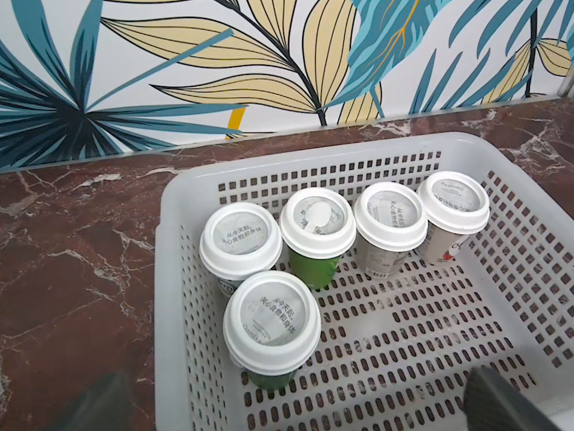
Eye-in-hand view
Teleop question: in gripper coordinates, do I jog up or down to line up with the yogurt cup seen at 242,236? Down
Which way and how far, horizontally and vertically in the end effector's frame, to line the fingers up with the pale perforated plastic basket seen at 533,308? Right by 227 mm, down by 183 mm
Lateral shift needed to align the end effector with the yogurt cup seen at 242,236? Left by 47 mm
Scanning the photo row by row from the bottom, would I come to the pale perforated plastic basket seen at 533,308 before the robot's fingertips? No
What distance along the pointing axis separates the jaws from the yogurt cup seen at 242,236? 214 mm
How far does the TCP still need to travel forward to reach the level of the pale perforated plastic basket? 202 mm
